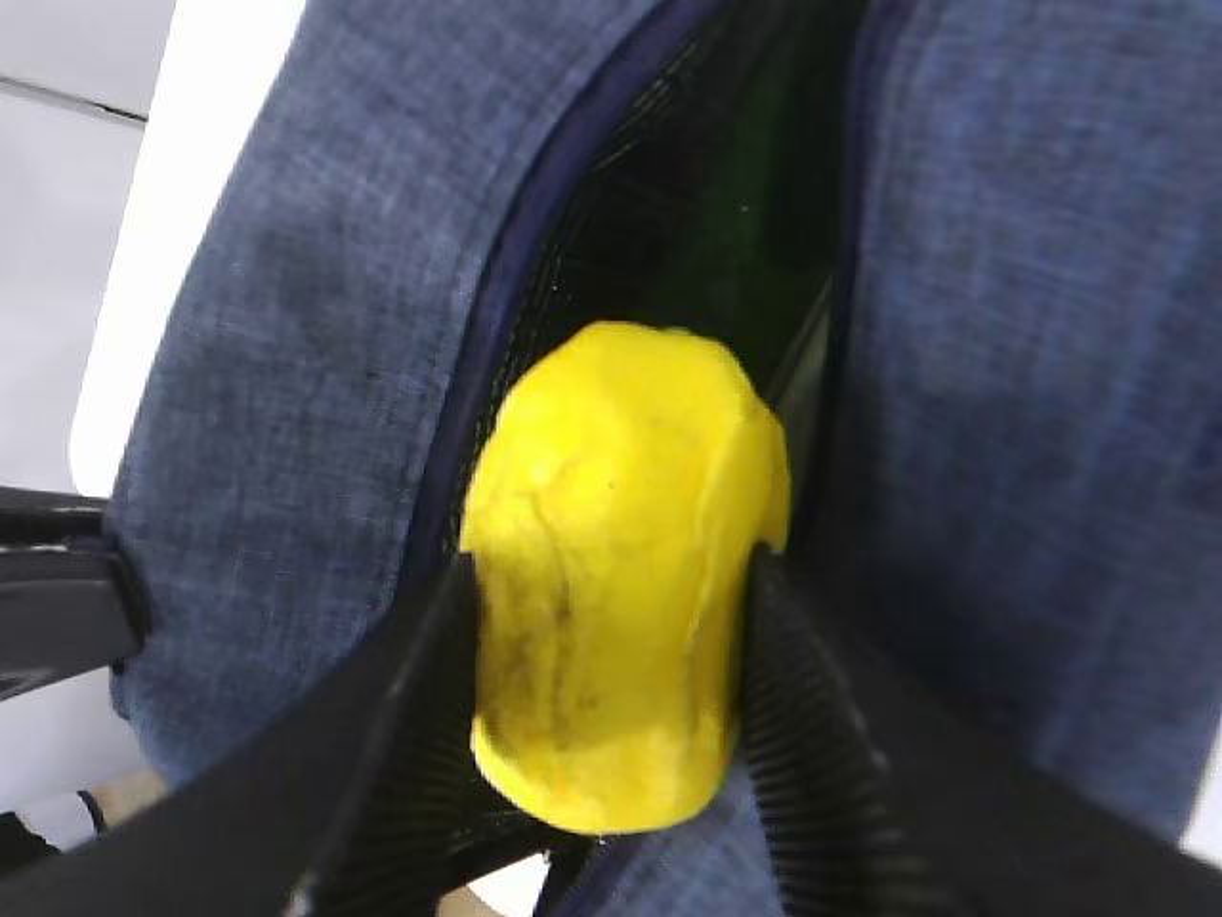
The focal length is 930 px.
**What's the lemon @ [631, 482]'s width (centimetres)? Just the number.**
4

